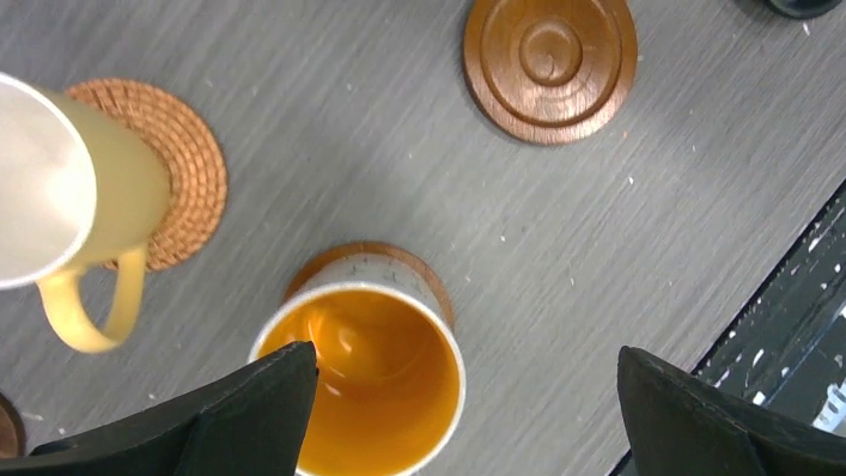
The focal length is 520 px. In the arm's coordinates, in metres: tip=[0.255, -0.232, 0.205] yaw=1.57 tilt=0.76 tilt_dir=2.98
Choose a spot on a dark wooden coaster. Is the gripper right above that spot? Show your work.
Dark wooden coaster: pixel (549, 50)
Where the gripper would land: (443, 315)
Gap right in the image: about 0.077 m
Gap up in the image: about 0.144 m
Image right, in the arm's axes = (cos(yaw), sin(yaw)) = (cos(1.57), sin(1.57)) = (0.001, 1.000)
Image up, in the arm's axes = (-sin(yaw), cos(yaw)) = (-1.000, 0.001)
Move = gap right * image right + gap up * image up = 0.077 * (0.001, 1.000) + 0.144 * (-1.000, 0.001) = (-0.144, 0.077) m
New position = tip + move = (0.255, -0.232) + (-0.144, 0.077) = (0.111, -0.155) m
Distance to move = sqrt((-0.144)^2 + 0.077^2) = 0.163 m
Lined up (within 0.02 m)? 0.163 >= 0.02, so no
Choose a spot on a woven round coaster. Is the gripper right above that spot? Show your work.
Woven round coaster: pixel (147, 110)
Where the gripper would land: (443, 315)
Gap right in the image: about -0.155 m
Gap up in the image: about 0.101 m
Image right, in the arm's axes = (cos(yaw), sin(yaw)) = (cos(1.57), sin(1.57)) = (0.001, 1.000)
Image up, in the arm's axes = (-sin(yaw), cos(yaw)) = (-1.000, 0.001)
Move = gap right * image right + gap up * image up = -0.155 * (0.001, 1.000) + 0.101 * (-1.000, 0.001) = (-0.101, -0.155) m
New position = tip + move = (0.255, -0.232) + (-0.101, -0.155) = (0.154, -0.387) m
Distance to move = sqrt((-0.101)^2 + (-0.155)^2) = 0.185 m
Lined up (within 0.02 m)? 0.185 >= 0.02, so no
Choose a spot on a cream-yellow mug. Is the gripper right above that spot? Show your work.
Cream-yellow mug: pixel (66, 176)
Where the gripper would land: (443, 315)
Gap right in the image: about -0.192 m
Gap up in the image: about 0.063 m
Image right, in the arm's axes = (cos(yaw), sin(yaw)) = (cos(1.57), sin(1.57)) = (0.001, 1.000)
Image up, in the arm's axes = (-sin(yaw), cos(yaw)) = (-1.000, 0.001)
Move = gap right * image right + gap up * image up = -0.192 * (0.001, 1.000) + 0.063 * (-1.000, 0.001) = (-0.063, -0.192) m
New position = tip + move = (0.255, -0.232) + (-0.063, -0.192) = (0.192, -0.424) m
Distance to move = sqrt((-0.063)^2 + (-0.192)^2) = 0.202 m
Lined up (within 0.02 m)? 0.202 >= 0.02, so no
